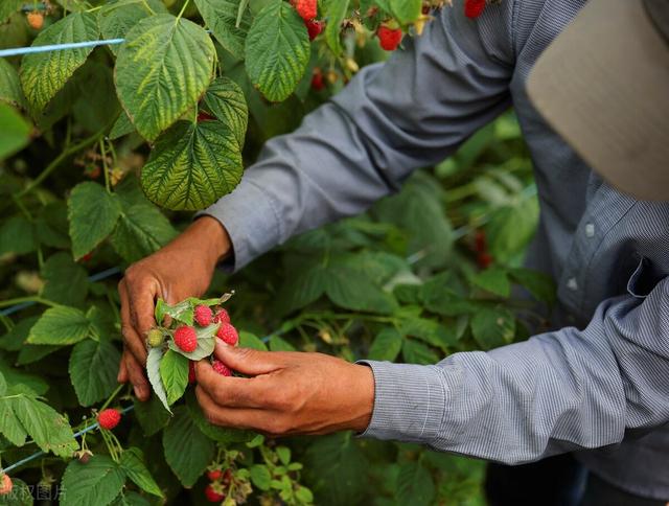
What distance is the green leaf at column 162, row 71 from the camera at? Use m. Roughly is fine.
1.2

Give the depth of the shirt cuff at column 407, row 403 relative to the camera. Use m. Roughly is fine.
1.3

